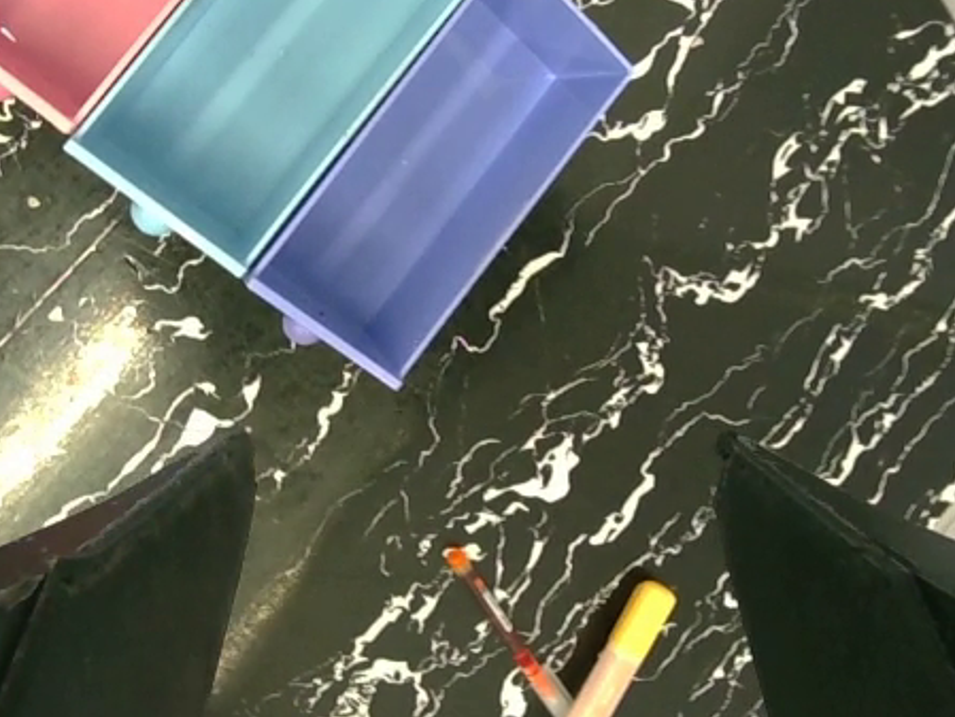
lateral correction for the yellow-capped marker at x=611, y=671	Right.
forward fingertip travel left to the yellow-capped marker at x=611, y=671	0.078m.
